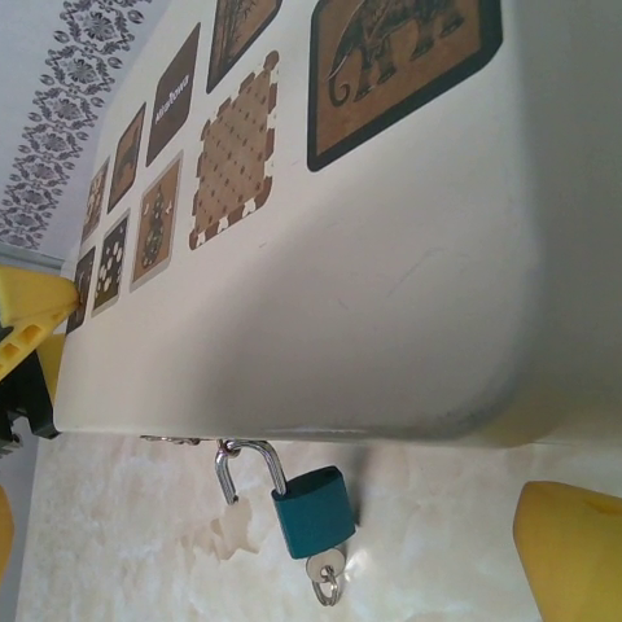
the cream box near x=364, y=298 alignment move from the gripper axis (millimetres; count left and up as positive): [-15, 42]
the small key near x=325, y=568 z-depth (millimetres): 188
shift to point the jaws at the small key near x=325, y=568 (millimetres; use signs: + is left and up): [-24, -94]
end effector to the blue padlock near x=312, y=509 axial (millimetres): 54
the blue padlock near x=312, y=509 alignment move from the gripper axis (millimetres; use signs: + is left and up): [-17, -57]
